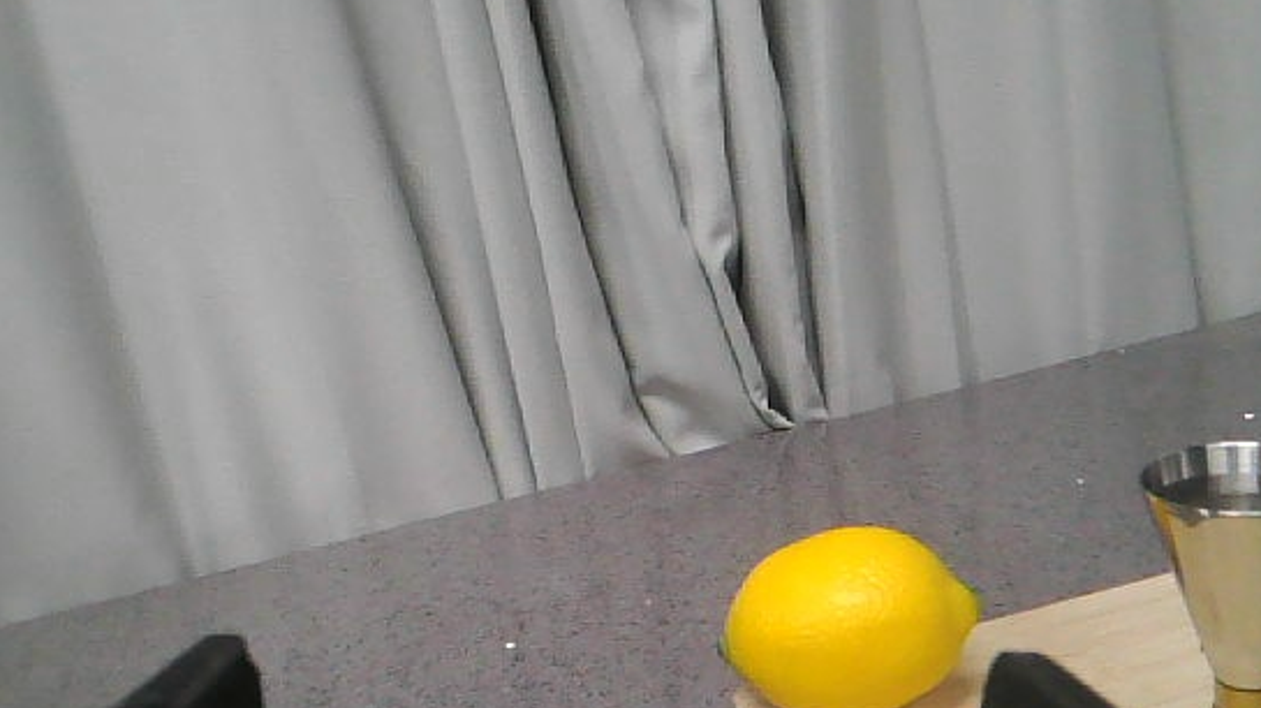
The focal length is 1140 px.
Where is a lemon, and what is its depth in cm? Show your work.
Position in the image: (847, 623)
Opposite edges: (771, 701), (925, 547)
Span in pixels = sqrt((925 - 771)**2 + (701 - 547)**2) = 218 px
Actual span ~ 7.7 cm
Depth = focal length * actual span / span in pixels = 1140 * 7.7 / 218 = 40.3 cm
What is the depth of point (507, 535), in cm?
69.0
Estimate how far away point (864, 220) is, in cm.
76.0
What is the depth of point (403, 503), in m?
0.733
